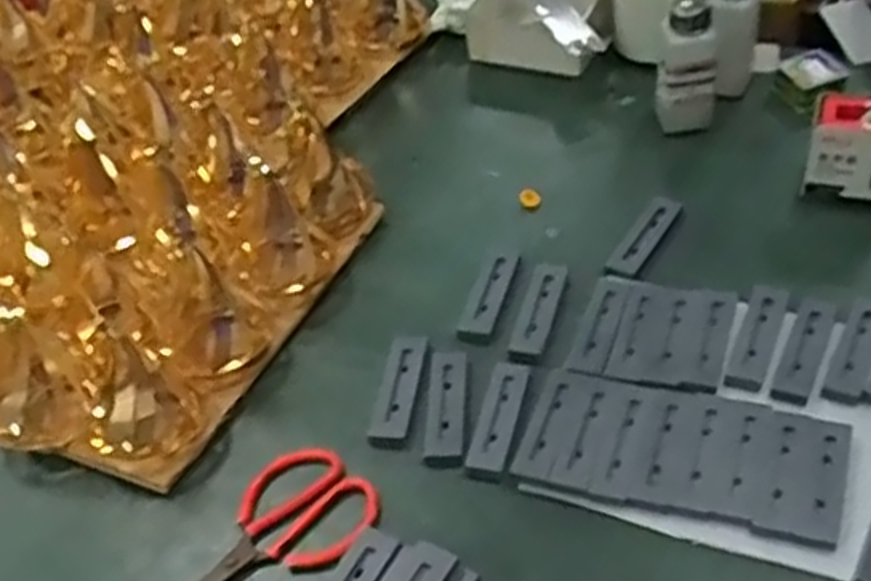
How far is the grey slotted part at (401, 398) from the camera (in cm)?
82.4
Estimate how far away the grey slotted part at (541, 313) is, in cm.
87.0
